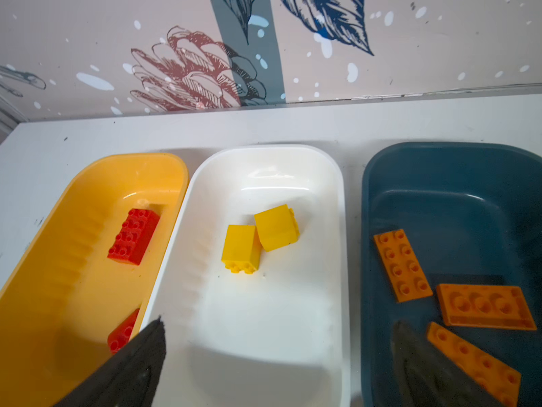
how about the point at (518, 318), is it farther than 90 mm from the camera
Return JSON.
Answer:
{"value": true}
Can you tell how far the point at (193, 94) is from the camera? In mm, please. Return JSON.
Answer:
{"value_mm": 436}
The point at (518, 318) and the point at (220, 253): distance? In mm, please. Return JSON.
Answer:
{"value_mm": 283}
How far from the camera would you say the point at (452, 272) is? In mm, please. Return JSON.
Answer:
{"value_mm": 219}
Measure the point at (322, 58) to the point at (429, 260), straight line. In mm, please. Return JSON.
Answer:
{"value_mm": 304}
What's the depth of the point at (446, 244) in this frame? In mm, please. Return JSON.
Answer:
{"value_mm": 231}
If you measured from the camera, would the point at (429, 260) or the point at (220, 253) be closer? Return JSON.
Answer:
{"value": "point at (429, 260)"}
